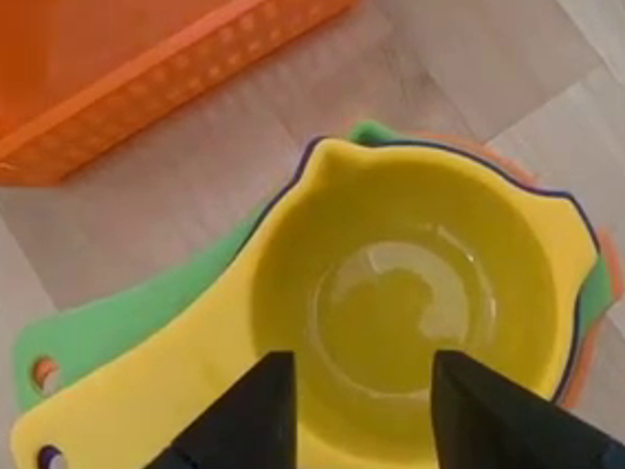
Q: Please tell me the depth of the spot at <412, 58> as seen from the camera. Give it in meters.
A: ~0.234 m.
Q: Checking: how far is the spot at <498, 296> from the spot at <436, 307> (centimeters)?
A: ~2.0 cm.
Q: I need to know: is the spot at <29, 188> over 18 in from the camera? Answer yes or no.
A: No.
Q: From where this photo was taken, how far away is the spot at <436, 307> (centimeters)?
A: ~19.1 cm.
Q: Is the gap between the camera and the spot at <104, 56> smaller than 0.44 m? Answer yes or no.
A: Yes.
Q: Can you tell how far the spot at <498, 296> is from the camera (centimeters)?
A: ~17.7 cm.
